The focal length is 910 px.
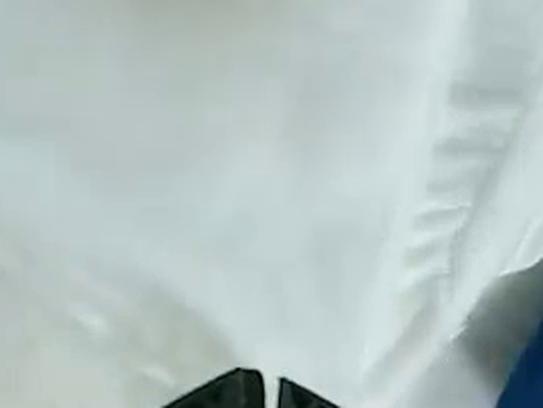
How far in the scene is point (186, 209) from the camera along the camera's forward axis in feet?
0.631

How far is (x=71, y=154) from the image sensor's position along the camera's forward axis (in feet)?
0.622

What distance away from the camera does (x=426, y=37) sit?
0.188 metres

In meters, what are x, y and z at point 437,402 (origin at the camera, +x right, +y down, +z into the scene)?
(0.038, 0.045, 0.203)

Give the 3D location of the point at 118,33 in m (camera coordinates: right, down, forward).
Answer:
(-0.030, -0.034, 0.186)

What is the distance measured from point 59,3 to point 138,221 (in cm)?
4.6

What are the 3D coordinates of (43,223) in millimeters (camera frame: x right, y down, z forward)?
(-47, 4, 192)

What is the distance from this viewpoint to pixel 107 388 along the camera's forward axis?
199mm

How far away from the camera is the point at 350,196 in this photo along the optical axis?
19.3cm

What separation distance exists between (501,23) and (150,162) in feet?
0.254

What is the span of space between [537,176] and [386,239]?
0.115 ft

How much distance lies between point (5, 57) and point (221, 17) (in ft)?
0.142

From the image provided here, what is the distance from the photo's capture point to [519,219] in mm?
195

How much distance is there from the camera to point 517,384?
0.188m

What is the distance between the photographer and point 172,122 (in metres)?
0.189

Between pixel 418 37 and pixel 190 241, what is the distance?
6.3cm

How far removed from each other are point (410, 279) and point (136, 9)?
0.080 meters

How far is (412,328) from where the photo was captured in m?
0.199
